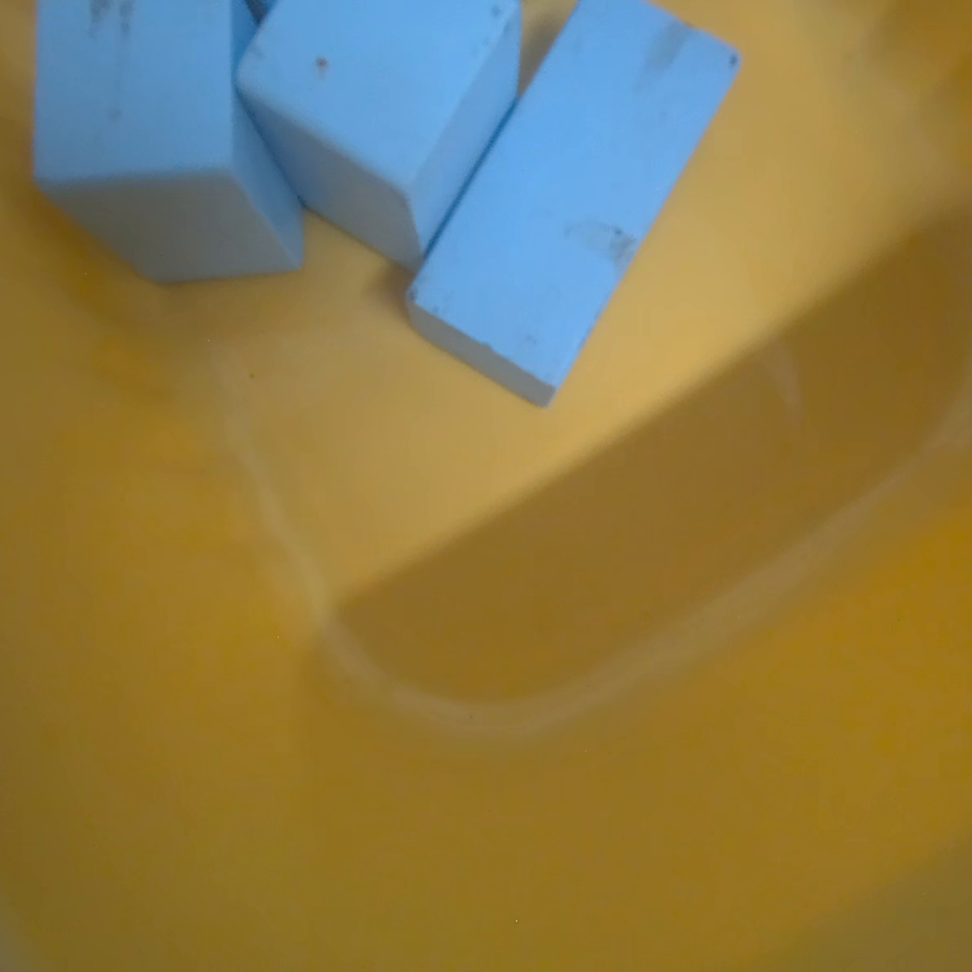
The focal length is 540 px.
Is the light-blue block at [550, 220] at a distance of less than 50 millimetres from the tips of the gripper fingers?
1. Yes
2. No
2. No
